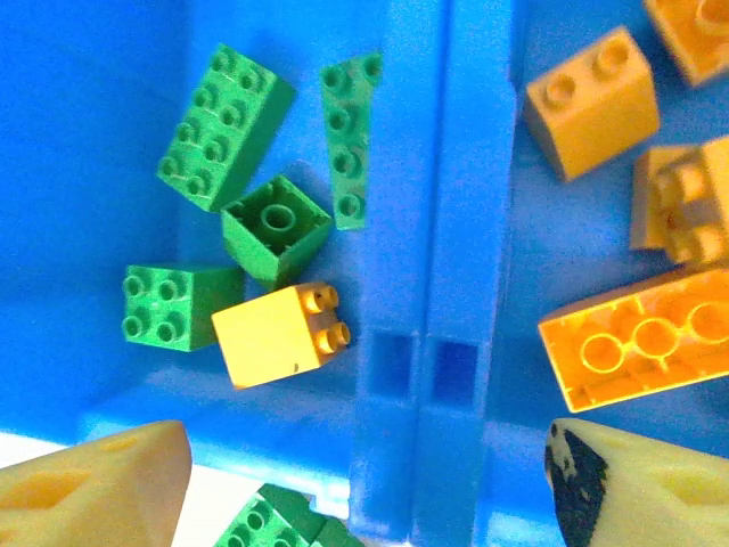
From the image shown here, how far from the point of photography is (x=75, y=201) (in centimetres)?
16.1

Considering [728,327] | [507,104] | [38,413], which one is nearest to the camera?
[507,104]

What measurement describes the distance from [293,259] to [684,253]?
128 mm

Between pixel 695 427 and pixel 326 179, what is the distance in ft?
0.556

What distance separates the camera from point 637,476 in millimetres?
65

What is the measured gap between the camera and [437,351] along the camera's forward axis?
7.6 centimetres

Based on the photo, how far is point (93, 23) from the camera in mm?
162

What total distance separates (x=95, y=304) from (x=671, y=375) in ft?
0.676

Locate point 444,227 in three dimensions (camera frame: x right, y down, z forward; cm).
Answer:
(1.4, -0.8, 7.2)

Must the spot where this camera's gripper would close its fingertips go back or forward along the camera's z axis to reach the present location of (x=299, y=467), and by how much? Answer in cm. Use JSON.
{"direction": "forward", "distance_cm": 5.7}

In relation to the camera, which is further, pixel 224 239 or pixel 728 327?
pixel 224 239

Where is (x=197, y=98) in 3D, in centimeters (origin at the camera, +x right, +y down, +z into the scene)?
(-6.8, -7.4, 18.6)

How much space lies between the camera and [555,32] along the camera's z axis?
0.538 ft

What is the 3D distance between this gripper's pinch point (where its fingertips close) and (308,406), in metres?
0.098

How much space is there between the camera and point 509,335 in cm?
17.7

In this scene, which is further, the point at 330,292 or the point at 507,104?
the point at 330,292

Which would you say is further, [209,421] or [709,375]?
[209,421]

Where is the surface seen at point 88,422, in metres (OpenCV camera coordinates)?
(-0.106, 0.057, 0.173)

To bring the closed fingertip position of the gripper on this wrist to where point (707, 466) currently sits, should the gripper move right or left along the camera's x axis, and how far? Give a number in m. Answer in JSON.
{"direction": "right", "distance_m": 0.052}

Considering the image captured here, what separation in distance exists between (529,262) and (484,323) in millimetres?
114

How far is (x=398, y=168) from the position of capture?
7.4 cm

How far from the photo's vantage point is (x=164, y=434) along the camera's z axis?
0.084 m

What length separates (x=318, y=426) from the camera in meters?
0.171

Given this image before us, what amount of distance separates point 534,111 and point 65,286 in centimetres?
17.5

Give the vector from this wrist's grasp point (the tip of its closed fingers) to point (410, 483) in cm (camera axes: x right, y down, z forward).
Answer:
(0.8, 0.2, -1.4)

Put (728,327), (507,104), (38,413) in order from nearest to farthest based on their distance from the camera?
(507,104) < (728,327) < (38,413)

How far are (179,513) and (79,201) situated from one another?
0.123 meters
